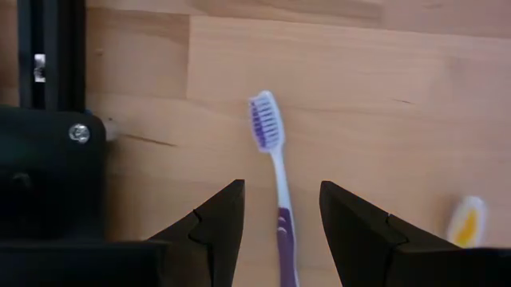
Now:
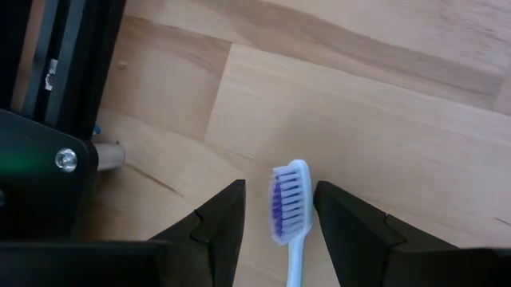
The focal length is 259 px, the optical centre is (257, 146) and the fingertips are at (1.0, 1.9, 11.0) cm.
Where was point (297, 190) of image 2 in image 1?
[268, 111]
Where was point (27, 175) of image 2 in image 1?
[45, 155]
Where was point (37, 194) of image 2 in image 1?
[59, 169]
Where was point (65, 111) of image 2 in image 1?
[62, 96]
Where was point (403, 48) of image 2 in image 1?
out of view
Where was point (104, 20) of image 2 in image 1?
[74, 14]
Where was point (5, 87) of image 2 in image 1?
out of view
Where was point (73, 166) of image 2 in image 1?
[86, 137]
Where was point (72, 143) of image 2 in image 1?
[81, 118]
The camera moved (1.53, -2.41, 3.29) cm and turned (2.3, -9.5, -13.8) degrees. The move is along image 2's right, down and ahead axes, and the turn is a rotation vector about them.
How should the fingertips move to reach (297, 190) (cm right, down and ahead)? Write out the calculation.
Same point in image 1: (268, 111)
Lens distortion: small
With the camera's turn undone = (268, 111) rotated by (-2.3, 9.5, 13.8) degrees = (318, 130)
Shift in y = 130 − 190 = -60 px
Pixels from centre = 130 − 146 = -16 px
Depth = (focal length × move down − pixels from centre × move ahead) ÷ shift = (259 × (-2.41) − (-16) × 3.29) ÷ (-60) = (-624.19 − (-52.64)) ÷ (-60) = -571.55 ÷ (-60) = 9.5 cm
Right of the camera = (x − centre x) × depth ÷ focal length = (297 − 257) × 9.5 ÷ 259 = 1.5 cm
Down from the camera = (y − centre y) × depth ÷ focal length = (190 − 146) × 9.5 ÷ 259 = 1.6 cm
Offset = (right, down, depth) − fingertips = (1.5, 1.6, 9.5) − (1.0, 1.9, 11.0) = (0.5, -0.3, -1.5) cm
Would the fingertips close on that exact spot? yes
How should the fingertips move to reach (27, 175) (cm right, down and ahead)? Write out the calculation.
Same point in image 1: (45, 155)
Lens distortion: small
With the camera's turn undone = (45, 155) rotated by (-2.3, 9.5, 13.8) degrees = (111, 123)
Shift in x = 111 − 27 = 84 px
Pixels from centre = 111 − 257 = -146 px
Depth = (focal length × move right − pixels from centre × move ahead) ÷ shift = (259 × 1.53 − (-146) × 3.29) ÷ 84 = (396.27 − (-480.34)) ÷ 84 = 876.61 ÷ 84 = 10.4 cm
Right of the camera ≈ -9.4 cm
Down from the camera ≈ 1.2 cm
Offset = (right, down, depth) − fingertips = (-9.4, 1.2, 10.4) − (1.0, 1.9, 11.0) = (-10.4, -0.7, -0.6) cm
Would the fingertips close on that exact spot? no
